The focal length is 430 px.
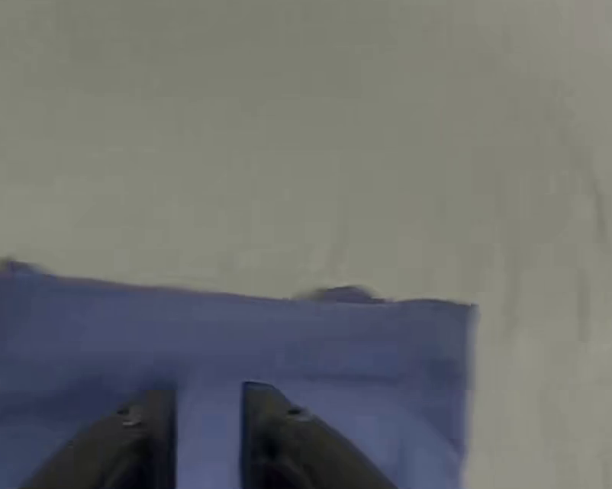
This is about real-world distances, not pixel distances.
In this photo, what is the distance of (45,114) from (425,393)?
0.887 feet

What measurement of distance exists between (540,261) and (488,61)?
0.201 m

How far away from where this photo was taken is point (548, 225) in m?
0.334

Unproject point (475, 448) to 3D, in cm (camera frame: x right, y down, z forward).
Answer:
(10.8, 12.4, 24.1)

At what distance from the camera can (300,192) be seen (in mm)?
251

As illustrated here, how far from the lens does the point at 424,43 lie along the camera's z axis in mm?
355

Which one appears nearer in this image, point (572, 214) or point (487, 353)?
point (487, 353)

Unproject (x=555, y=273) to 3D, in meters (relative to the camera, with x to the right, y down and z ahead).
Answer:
(0.201, 0.027, 0.319)

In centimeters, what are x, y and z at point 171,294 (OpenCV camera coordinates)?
(-6.6, 2.6, 20.9)

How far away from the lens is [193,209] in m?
0.222

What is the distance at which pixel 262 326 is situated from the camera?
0.720 feet

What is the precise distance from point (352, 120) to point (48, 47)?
8.17 inches

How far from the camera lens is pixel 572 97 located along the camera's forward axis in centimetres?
44.1

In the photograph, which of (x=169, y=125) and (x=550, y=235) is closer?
(x=169, y=125)

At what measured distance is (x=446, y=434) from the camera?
237mm

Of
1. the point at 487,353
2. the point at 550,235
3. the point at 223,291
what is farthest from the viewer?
the point at 550,235

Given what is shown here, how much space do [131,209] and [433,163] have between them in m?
0.207

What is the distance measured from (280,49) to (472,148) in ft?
0.546

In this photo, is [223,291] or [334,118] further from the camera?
[334,118]

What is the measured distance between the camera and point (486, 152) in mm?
331

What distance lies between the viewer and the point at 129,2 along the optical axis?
0.255 metres

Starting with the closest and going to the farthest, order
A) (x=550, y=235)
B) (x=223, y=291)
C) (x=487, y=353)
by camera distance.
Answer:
(x=223, y=291) < (x=487, y=353) < (x=550, y=235)

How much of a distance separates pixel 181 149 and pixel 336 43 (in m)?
0.159
